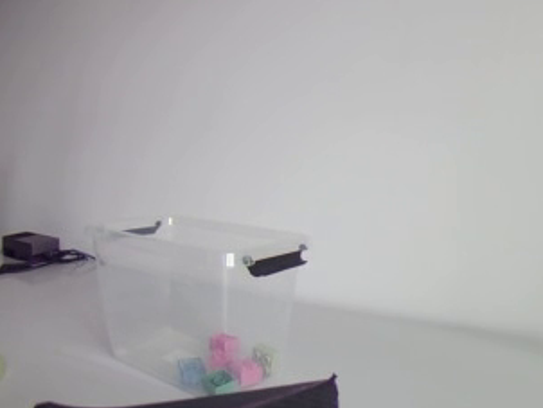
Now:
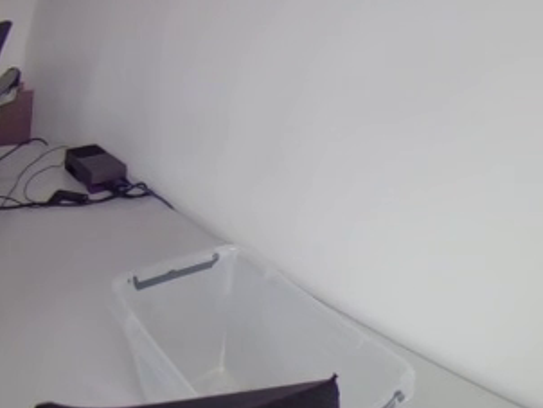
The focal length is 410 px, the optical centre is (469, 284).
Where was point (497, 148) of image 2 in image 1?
[346, 122]
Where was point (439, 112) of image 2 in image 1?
[301, 111]
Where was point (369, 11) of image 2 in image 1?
[239, 56]
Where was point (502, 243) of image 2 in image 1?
[368, 190]
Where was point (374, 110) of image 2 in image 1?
[255, 124]
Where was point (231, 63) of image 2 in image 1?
[139, 124]
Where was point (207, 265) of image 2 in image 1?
[151, 228]
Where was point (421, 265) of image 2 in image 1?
[312, 229]
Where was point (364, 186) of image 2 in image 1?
[256, 183]
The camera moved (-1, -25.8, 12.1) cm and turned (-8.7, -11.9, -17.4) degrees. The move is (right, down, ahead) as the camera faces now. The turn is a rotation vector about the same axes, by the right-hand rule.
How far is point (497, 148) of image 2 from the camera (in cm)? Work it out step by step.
In image 1: (346, 122)
Lens distortion: too large to triangulate
Estimated depth ≈ 56.7 cm
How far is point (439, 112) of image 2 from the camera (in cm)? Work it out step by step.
In image 1: (301, 111)
Lens distortion: too large to triangulate
Estimated depth ≈ 56.9 cm
